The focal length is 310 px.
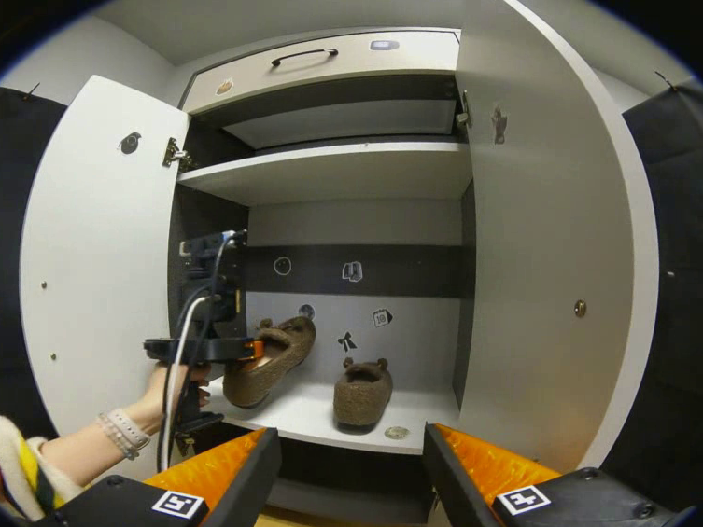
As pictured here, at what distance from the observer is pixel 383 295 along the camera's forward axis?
62.6cm

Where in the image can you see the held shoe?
(271, 359)

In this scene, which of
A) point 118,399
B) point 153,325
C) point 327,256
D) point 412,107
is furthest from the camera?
point 327,256

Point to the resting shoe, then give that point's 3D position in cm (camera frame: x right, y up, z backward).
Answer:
[363, 391], at (1.8, -20.9, -39.6)

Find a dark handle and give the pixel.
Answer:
(327, 53)

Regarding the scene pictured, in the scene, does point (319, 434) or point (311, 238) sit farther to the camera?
point (311, 238)

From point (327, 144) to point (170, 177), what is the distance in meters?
0.396

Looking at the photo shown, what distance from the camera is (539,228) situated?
159 millimetres

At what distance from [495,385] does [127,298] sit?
0.482m

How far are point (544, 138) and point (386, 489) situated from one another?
592 millimetres

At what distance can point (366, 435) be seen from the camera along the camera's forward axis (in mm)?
351

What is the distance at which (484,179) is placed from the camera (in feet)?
0.940

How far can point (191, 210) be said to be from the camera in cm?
50.8

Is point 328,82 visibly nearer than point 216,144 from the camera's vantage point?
Yes

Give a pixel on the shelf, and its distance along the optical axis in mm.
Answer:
(308, 413), 424 mm

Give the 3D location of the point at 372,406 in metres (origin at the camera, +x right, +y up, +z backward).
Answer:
(0.033, -0.236, -0.391)

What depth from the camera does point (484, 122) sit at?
0.848 ft

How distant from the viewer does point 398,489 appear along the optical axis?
38.0 centimetres

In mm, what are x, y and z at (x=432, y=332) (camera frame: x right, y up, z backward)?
(171, -161, -592)

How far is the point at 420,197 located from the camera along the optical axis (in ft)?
1.993

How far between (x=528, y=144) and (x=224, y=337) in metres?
0.653
